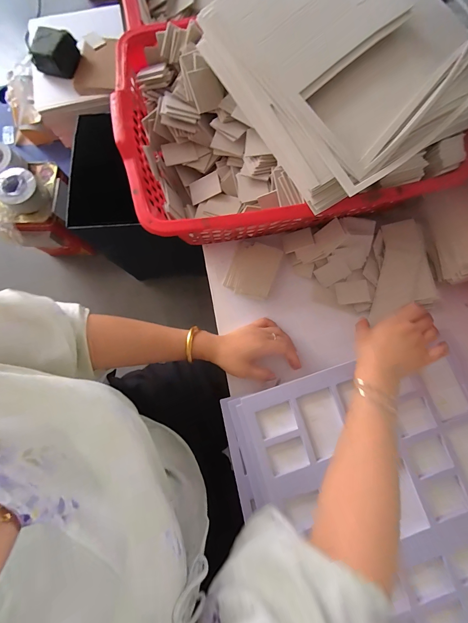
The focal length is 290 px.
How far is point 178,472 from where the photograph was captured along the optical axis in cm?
43.9

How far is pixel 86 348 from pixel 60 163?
4.176 feet

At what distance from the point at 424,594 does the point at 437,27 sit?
70.3 cm

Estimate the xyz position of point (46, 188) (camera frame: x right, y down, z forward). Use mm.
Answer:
(-661, -445, 1009)

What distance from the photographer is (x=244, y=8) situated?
306mm

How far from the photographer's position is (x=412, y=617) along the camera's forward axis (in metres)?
0.412

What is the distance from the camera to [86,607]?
18.1 cm

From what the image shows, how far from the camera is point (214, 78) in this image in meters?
0.389

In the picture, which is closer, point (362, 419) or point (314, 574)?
point (314, 574)

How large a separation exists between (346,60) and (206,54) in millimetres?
196

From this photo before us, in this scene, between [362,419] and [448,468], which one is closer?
[362,419]

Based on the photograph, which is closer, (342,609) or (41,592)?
(41,592)

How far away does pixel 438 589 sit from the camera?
0.417 meters

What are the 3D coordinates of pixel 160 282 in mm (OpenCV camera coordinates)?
(-318, -139, 1271)

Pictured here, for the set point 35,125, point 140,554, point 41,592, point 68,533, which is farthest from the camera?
point 35,125

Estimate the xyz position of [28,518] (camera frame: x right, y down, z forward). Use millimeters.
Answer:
(-118, 117, 186)

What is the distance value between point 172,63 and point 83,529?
1.915 ft

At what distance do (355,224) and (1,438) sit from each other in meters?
0.503

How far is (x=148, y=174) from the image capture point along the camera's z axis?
1.349 feet

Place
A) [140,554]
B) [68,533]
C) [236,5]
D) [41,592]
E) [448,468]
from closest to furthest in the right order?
[41,592] → [68,533] → [140,554] → [236,5] → [448,468]

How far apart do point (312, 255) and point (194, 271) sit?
0.774 meters

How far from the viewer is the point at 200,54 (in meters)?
0.378

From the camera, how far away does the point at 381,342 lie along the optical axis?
38.7 centimetres
